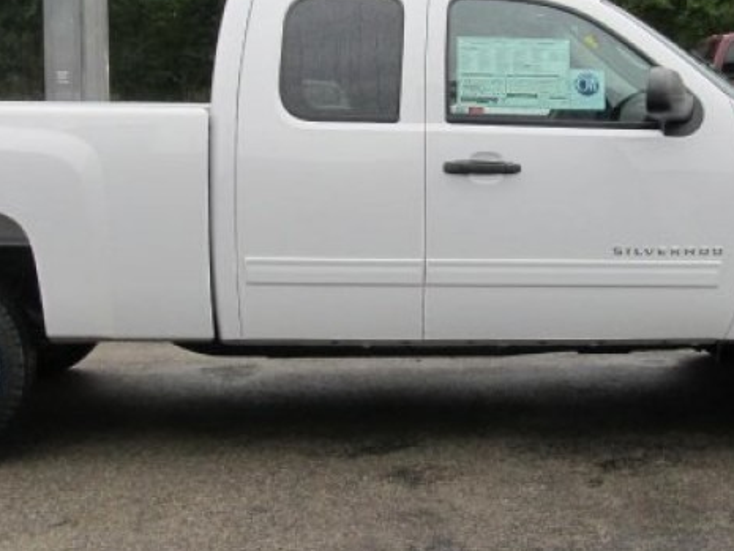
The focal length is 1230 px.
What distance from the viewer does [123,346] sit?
294 inches

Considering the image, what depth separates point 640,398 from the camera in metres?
6.06

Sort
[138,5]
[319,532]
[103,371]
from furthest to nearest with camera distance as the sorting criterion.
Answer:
1. [138,5]
2. [103,371]
3. [319,532]

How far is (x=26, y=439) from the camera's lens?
18.0ft

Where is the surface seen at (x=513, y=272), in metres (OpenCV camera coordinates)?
(0.58, -0.02, 4.90)

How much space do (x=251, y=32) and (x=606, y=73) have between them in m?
1.45

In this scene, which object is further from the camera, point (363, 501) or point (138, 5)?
point (138, 5)

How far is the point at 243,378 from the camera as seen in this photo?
661 centimetres

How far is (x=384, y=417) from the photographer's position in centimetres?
577

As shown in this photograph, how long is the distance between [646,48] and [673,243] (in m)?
0.80

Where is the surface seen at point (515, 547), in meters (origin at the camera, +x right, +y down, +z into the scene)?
(0.49, 0.89, 4.19)

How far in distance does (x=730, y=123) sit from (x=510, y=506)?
1733mm

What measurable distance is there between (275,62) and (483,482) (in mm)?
1831

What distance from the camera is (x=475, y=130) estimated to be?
4.84 metres

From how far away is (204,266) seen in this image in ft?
16.0

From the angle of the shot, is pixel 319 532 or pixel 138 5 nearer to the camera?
pixel 319 532

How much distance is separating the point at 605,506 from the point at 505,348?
82cm

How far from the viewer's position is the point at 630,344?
5071 millimetres

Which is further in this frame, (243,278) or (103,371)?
(103,371)

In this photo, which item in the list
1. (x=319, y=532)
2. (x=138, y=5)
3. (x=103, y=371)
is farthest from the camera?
(x=138, y=5)

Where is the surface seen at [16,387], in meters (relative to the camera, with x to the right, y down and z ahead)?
(-1.39, 0.44, 4.98)

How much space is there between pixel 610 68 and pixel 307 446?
2.03 metres

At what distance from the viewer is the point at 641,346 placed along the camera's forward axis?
5.09 metres
